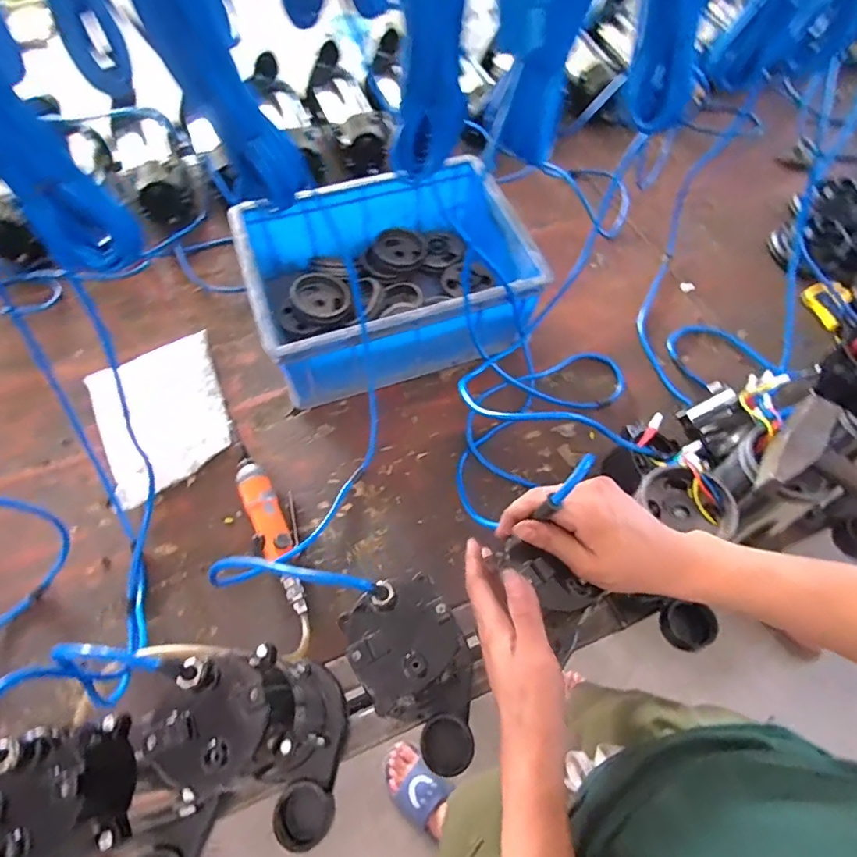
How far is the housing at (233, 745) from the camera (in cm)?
44.1
